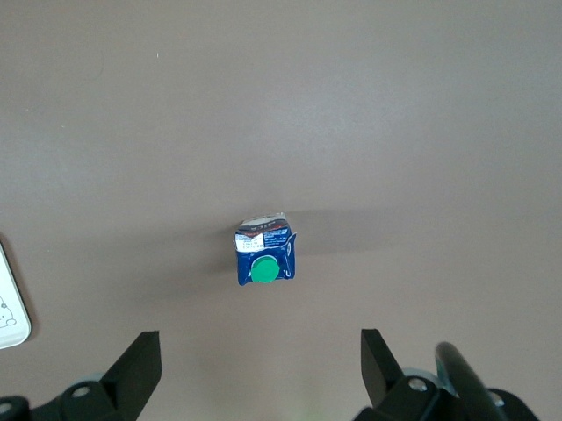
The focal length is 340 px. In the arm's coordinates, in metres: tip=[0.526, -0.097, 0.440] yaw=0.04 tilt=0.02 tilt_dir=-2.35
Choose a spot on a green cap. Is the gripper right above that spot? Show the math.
Green cap: at (264, 272)
Spot straight below the gripper: (275, 235)
Error right in the image ~ -0.013 m
Error up in the image ~ -0.044 m
Image right, in the arm's axes = (cos(yaw), sin(yaw)) = (cos(0.04), sin(0.04)) = (0.999, 0.040)
Image up, in the arm's axes = (-sin(yaw), cos(yaw)) = (-0.040, 0.999)
Move = error right * image right + error up * image up = -0.013 * (0.999, 0.040) + (-0.044) * (-0.040, 0.999) = (-0.011, -0.044) m
Target = tip + move = (0.526, -0.097) + (-0.011, -0.044) = (0.515, -0.141) m
Length of the move = sqrt((-0.011)**2 + (-0.044)**2) = 0.045 m
Lined up (within 0.02 m)? 0.045 >= 0.02, so no
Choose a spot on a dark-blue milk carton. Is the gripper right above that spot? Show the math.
Dark-blue milk carton: at (264, 239)
Spot straight below the gripper: (275, 235)
Error right in the image ~ -0.012 m
Error up in the image ~ -0.004 m
Image right, in the arm's axes = (cos(yaw), sin(yaw)) = (cos(0.04), sin(0.04)) = (0.999, 0.040)
Image up, in the arm's axes = (-sin(yaw), cos(yaw)) = (-0.040, 0.999)
Move = error right * image right + error up * image up = -0.012 * (0.999, 0.040) + (-0.004) * (-0.040, 0.999) = (-0.012, -0.004) m
Target = tip + move = (0.526, -0.097) + (-0.012, -0.004) = (0.514, -0.101) m
Length of the move = sqrt((-0.012)**2 + (-0.004)**2) = 0.013 m
Lined up (within 0.02 m)? 0.013 < 0.02, so yes
